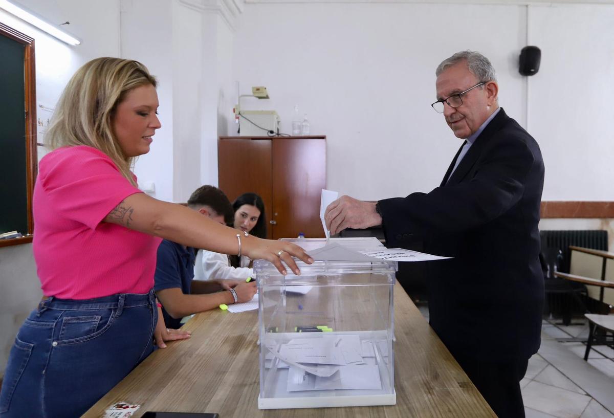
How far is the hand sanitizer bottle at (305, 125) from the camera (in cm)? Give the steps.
Edges: (305, 113), (305, 135)
Physical size ≈ 24.7 cm
Apparent size = 135 - 113 = 22 px
Focal length ≈ 430 px
Distance from the camera = focal length × physical size / apparent size = 430 × 24.7 / 22 = 482.8 cm
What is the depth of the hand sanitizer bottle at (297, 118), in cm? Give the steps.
Edges: (296, 104), (296, 135)
Physical size ≈ 34.8 cm
Apparent size = 135 - 104 = 31 px
Distance from the camera = focal length × physical size / apparent size = 430 × 34.8 / 31 = 482.7 cm
